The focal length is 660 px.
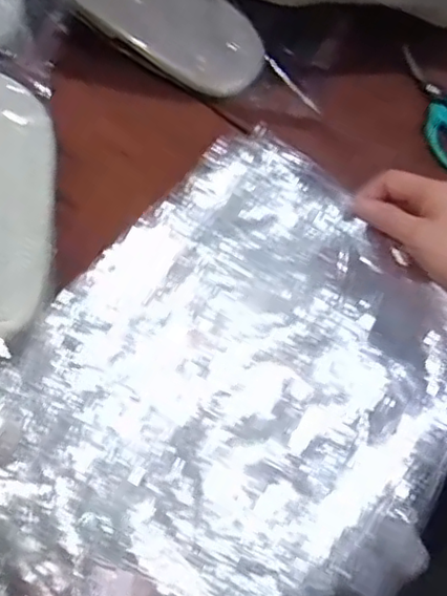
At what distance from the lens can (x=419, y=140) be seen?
0.640 meters

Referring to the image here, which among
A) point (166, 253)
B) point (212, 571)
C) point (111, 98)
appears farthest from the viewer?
point (111, 98)

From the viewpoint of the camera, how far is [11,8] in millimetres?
605

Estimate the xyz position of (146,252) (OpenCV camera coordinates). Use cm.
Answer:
(-6.8, -4.0, 57.2)

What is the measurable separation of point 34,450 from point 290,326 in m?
0.227

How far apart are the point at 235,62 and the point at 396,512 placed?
1.356ft

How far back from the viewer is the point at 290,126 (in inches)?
25.00

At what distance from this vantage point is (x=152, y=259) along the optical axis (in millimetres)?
569

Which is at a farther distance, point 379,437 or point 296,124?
point 296,124

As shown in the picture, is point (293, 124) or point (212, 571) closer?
point (212, 571)

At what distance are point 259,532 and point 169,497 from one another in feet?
0.230

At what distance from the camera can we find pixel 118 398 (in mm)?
527

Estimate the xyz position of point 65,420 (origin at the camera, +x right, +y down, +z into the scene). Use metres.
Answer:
(-0.124, 0.095, 0.511)

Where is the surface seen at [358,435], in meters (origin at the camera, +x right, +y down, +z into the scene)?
(0.100, 0.104, 0.520)

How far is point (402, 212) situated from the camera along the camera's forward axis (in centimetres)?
48.8

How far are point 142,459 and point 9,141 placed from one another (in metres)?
0.297

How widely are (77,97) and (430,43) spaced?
13.99 inches

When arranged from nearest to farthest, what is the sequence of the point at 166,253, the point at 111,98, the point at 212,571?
the point at 212,571
the point at 166,253
the point at 111,98

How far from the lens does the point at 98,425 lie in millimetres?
515

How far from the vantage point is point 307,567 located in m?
0.490

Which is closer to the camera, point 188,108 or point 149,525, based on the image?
point 149,525

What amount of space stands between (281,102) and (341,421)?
30.3 cm

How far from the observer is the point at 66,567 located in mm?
467
